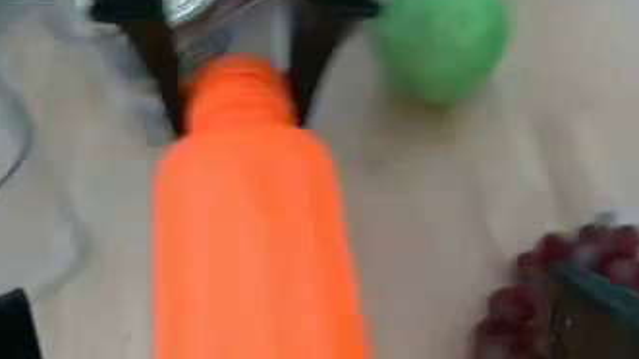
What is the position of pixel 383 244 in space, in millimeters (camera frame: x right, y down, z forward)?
(36, 36, 351)

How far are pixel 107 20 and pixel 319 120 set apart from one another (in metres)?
0.18

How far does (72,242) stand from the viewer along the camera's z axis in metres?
0.36

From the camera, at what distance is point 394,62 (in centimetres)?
36.3

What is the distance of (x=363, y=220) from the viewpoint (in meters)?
0.36

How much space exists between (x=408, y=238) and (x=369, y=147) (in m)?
0.06

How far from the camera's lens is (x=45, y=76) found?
0.42 m

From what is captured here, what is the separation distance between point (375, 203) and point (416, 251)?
0.04m

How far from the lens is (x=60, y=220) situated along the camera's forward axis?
0.36m

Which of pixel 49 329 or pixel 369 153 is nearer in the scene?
pixel 49 329

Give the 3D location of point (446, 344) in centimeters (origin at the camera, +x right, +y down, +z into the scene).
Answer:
(6.6, 8.5, 32.2)

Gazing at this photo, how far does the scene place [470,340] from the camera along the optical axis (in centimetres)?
32.2

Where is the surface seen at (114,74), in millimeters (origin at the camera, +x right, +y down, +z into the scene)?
(-121, -63, 374)

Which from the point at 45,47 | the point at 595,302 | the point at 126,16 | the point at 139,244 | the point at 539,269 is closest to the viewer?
the point at 595,302

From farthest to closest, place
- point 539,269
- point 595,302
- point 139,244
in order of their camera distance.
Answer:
point 139,244
point 539,269
point 595,302

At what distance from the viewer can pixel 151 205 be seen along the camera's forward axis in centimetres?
36.7

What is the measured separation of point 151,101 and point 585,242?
252mm

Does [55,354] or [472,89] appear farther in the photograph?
[472,89]

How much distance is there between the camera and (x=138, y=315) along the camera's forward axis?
1.100 ft

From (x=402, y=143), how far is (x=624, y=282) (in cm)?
14.8

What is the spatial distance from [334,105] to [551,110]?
13.7 centimetres

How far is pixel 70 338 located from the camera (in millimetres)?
330
